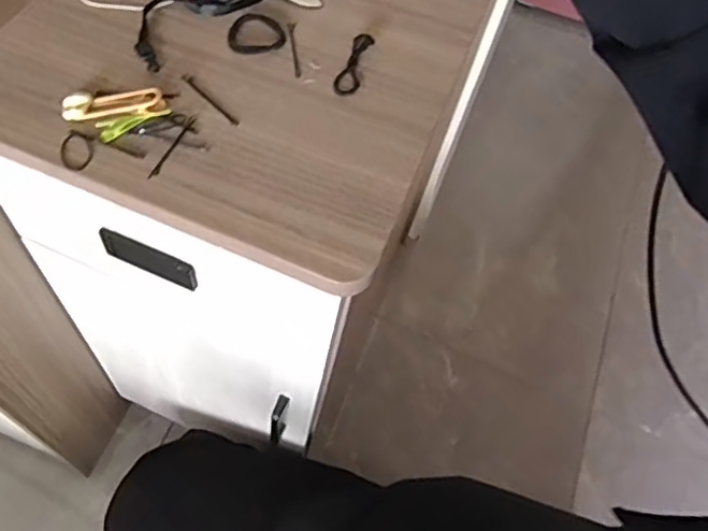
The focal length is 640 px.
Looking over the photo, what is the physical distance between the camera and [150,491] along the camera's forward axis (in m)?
0.72

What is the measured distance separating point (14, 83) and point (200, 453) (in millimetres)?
476

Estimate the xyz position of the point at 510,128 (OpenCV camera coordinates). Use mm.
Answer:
(325, -293, 1360)

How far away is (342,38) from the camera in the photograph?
16.96 inches

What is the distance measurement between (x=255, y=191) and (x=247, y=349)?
24.9 centimetres

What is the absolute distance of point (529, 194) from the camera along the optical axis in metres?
1.34

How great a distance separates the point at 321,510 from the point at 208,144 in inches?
16.70

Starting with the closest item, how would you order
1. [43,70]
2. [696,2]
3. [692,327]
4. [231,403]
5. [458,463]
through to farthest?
[696,2], [43,70], [231,403], [458,463], [692,327]

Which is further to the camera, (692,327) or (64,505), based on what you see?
(692,327)

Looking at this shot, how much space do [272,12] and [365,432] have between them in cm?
73.3

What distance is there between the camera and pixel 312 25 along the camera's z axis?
1.426ft

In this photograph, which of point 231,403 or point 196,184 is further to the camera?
point 231,403

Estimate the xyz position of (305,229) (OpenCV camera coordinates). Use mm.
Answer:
(-29, -21, 359)

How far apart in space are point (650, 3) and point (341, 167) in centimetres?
19.3

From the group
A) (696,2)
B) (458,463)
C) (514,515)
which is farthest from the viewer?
(458,463)

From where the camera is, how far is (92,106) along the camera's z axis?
0.38m

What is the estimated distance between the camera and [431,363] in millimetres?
1099

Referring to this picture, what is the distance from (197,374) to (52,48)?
37.9cm

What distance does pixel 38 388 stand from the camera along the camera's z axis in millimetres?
673

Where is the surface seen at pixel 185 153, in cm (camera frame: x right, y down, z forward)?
(-10.3, -6.9, 37.3)

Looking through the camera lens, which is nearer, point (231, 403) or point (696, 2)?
point (696, 2)

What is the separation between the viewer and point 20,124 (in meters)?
0.36

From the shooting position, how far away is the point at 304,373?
1.918 ft
